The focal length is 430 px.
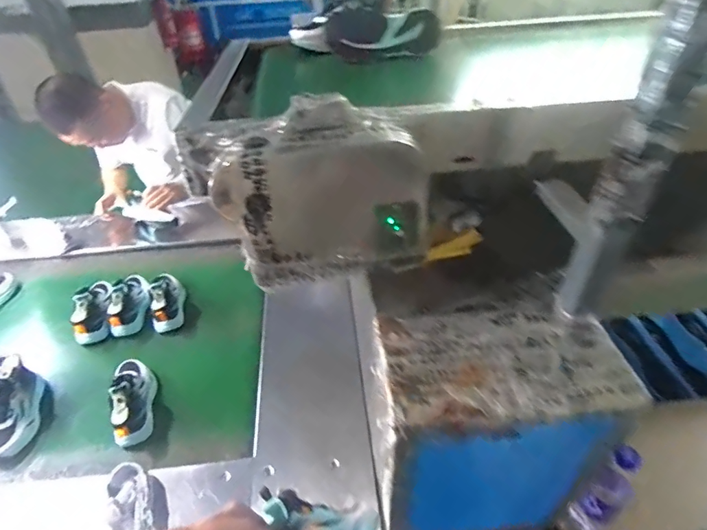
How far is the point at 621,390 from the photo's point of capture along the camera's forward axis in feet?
1.64

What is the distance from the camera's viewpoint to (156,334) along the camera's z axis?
1.17 meters

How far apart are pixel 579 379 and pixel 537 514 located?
1.251ft

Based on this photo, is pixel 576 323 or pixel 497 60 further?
pixel 497 60

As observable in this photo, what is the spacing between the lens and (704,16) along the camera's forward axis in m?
0.35

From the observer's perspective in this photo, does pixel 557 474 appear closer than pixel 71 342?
Yes

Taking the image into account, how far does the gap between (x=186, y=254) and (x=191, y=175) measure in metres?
0.93

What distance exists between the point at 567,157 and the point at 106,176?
5.026 ft

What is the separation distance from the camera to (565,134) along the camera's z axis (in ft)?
2.09

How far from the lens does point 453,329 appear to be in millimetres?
600

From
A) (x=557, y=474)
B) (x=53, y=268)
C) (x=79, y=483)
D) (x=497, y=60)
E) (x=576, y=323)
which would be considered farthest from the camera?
(x=53, y=268)

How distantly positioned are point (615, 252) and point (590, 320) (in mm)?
102

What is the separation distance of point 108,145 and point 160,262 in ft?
1.40

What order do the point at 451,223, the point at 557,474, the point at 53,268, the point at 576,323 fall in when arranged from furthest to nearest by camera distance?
the point at 53,268
the point at 557,474
the point at 451,223
the point at 576,323

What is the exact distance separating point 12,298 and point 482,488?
4.548 feet

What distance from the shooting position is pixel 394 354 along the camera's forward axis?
22.11 inches

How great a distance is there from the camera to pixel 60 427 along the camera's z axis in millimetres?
973

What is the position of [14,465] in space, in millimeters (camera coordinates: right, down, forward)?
(-715, 423, 908)

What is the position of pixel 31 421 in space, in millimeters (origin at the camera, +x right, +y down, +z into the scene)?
(-711, 347, 953)

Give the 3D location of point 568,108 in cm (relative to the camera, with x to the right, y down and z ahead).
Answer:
(30.3, -22.1, 60.8)

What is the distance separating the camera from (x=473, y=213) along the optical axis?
26.28 inches

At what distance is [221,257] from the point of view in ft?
4.76

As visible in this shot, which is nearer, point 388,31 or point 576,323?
point 576,323
